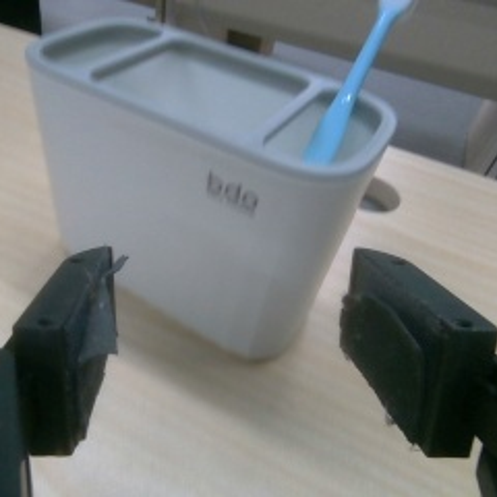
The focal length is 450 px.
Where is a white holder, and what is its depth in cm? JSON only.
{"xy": [187, 226], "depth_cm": 18.6}
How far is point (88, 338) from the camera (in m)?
0.080
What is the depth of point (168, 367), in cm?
21.4
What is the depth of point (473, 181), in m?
0.367
